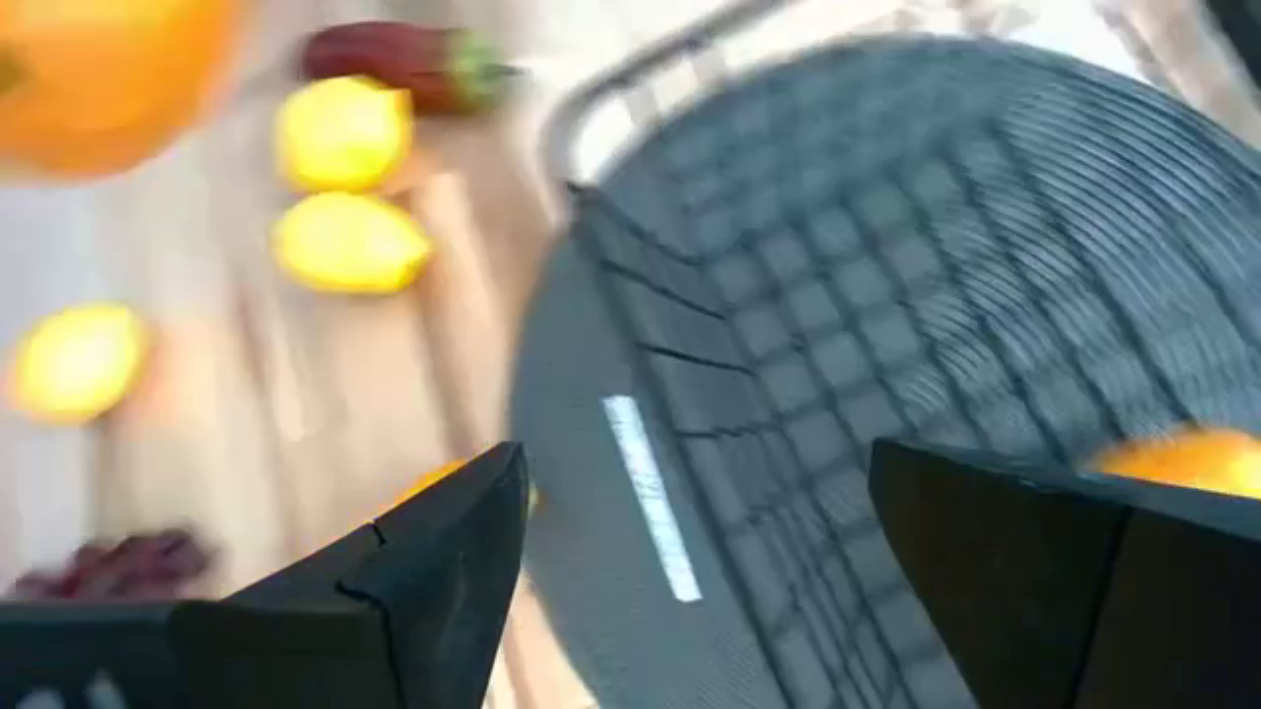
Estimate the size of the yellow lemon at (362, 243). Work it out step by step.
Actual span ≈ 7.4 cm
Endpoints: (272, 243), (428, 243)
Apparent span = 428 − 272 = 156 px
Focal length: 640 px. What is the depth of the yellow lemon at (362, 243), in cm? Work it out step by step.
Depth = focal length × actual span / apparent span = 640 × 7.4 / 156 = 30.4 cm
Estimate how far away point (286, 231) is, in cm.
30.8
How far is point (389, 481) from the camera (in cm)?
32.4
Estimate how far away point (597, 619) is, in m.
0.29
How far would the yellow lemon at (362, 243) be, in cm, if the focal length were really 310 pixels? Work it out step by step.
Depth = focal length × actual span / apparent span = 310 × 7.4 / 156 = 14.7 cm
